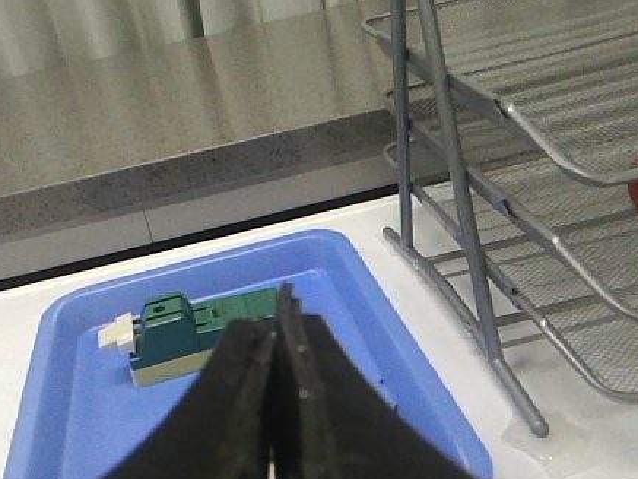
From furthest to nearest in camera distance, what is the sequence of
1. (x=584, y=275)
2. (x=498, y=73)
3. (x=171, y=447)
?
(x=498, y=73) → (x=584, y=275) → (x=171, y=447)

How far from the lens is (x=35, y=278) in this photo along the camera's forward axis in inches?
27.90

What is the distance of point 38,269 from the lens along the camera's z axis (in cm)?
70.5

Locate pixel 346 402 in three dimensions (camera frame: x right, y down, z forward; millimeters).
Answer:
(3, 19, 88)

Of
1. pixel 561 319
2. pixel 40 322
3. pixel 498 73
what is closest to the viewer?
pixel 561 319

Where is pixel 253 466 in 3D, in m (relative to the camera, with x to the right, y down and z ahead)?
(-0.008, 0.026, 0.085)

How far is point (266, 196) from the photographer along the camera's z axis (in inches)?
28.54

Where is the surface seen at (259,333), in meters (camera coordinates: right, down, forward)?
(-0.009, 0.014, 0.109)

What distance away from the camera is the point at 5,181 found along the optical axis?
2.293 ft

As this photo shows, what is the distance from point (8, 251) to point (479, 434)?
0.48m

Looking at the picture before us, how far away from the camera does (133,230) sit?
709mm

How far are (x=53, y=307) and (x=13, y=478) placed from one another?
0.19 m

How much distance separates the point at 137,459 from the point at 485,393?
0.42m

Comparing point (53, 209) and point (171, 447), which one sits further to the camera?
point (53, 209)

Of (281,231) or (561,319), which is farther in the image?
(281,231)

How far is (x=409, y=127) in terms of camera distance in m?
0.54

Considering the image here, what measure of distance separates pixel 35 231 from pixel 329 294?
303 millimetres

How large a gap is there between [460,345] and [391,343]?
0.06 m

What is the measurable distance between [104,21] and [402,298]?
0.87 meters

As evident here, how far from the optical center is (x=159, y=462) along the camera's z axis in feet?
0.25

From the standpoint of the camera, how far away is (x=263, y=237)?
70.9 centimetres

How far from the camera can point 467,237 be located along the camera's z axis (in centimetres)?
45.1

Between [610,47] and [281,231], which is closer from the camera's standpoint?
[610,47]
